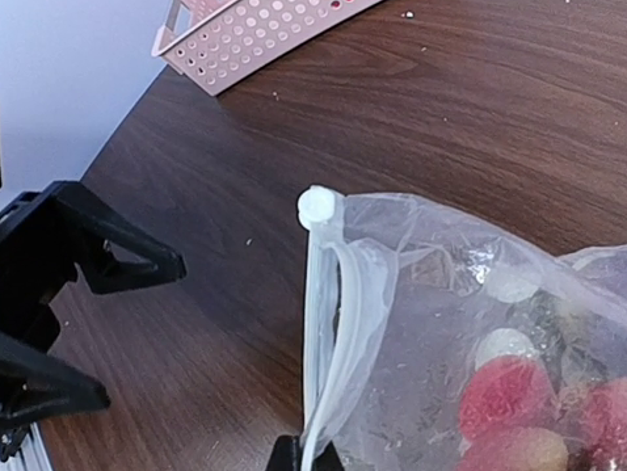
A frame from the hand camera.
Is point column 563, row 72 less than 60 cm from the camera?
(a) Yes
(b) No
a
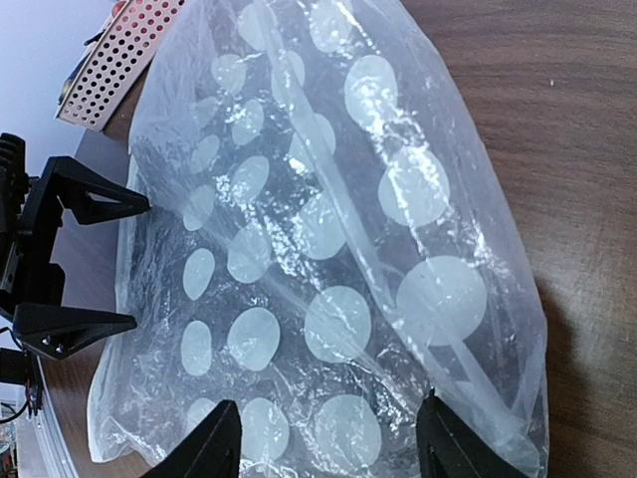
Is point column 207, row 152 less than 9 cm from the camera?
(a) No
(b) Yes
a
